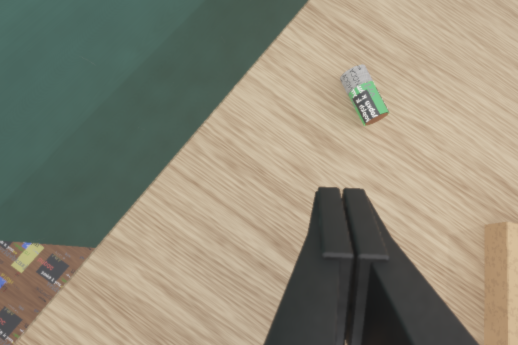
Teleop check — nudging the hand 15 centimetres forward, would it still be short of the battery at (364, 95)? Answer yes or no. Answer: Yes.
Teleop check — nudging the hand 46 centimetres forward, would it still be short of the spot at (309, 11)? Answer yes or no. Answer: No.
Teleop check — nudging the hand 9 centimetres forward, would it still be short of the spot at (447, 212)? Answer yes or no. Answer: Yes.
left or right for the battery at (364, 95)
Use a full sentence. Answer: To center on the battery at (364, 95), the arm must translate right.
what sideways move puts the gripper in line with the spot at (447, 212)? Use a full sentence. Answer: To be in line with the spot at (447, 212), the fingertips should slide 11.9 centimetres right.
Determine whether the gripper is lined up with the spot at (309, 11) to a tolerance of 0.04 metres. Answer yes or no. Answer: No.
